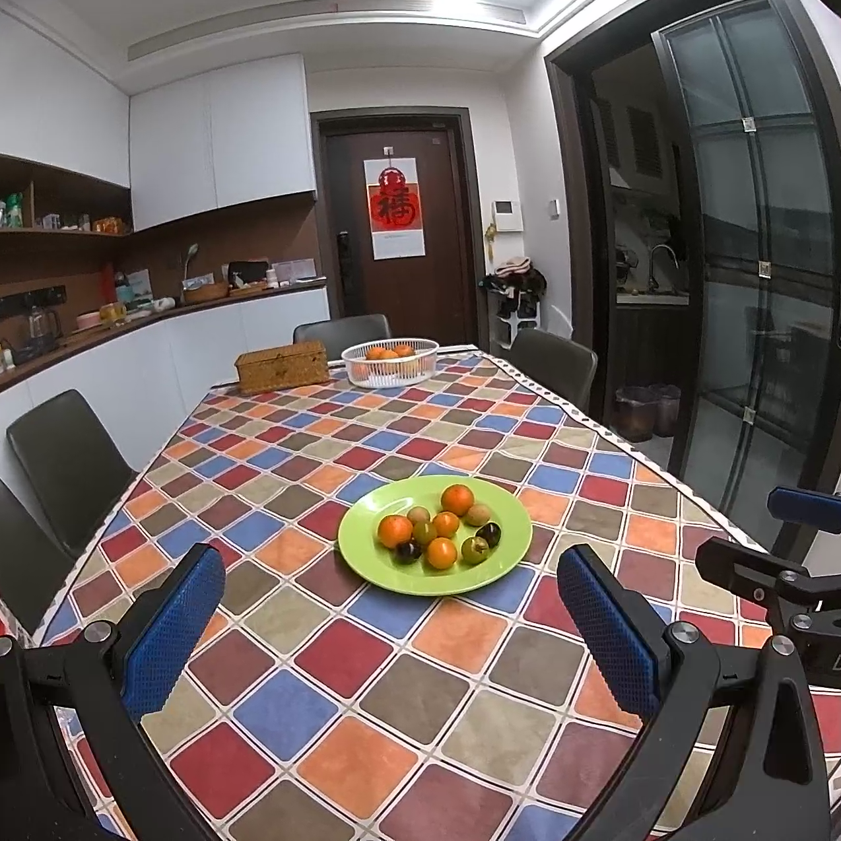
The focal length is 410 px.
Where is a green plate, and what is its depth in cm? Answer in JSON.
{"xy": [356, 538], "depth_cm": 44.9}
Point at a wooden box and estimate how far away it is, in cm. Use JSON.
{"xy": [290, 366], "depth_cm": 107.1}
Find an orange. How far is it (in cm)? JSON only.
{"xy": [441, 553], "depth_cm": 39.6}
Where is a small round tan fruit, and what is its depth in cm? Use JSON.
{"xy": [478, 514], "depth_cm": 45.8}
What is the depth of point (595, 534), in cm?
42.4
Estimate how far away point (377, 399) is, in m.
0.936
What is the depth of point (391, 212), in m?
2.287
